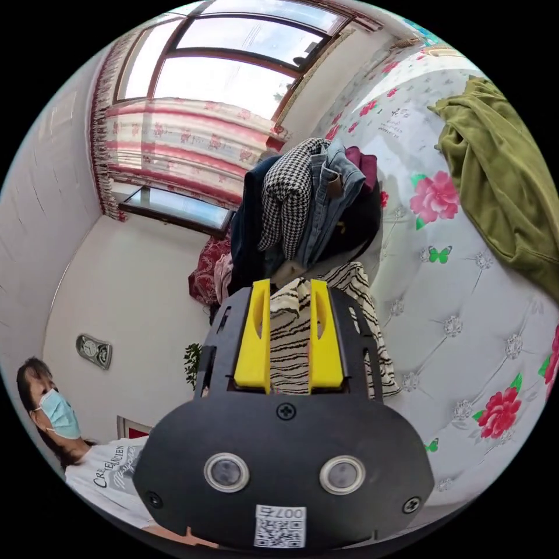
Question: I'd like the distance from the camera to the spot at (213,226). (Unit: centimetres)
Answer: 154.2 centimetres

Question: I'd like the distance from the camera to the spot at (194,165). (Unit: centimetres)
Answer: 122.0 centimetres

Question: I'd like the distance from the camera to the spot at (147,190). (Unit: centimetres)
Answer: 144.6 centimetres

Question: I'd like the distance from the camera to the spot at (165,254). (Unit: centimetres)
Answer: 172.3 centimetres

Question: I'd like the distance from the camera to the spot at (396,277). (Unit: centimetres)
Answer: 27.2 centimetres

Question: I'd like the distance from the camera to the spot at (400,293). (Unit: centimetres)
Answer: 25.3 centimetres

